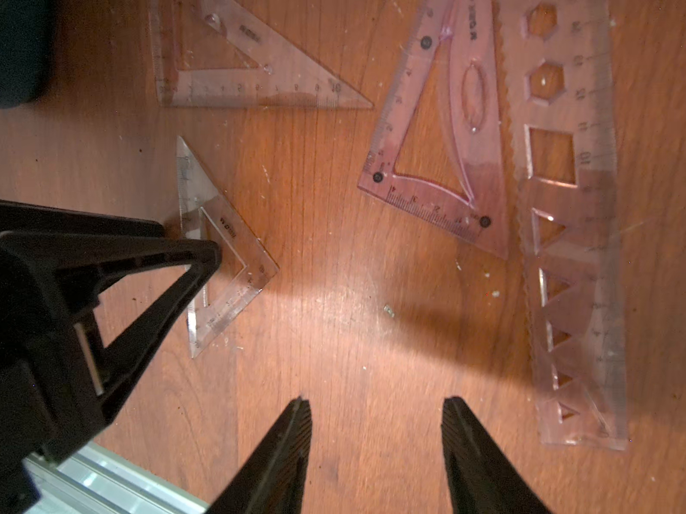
The long stencil ruler at pixel x=599, y=267 lies, in relation to the purple set square at pixel x=486, y=186, on the right side of it in the image.
Considering only the image's vertical axis, the way the purple set square at pixel x=486, y=186 lies from the long stencil ruler at pixel x=599, y=267 is up.
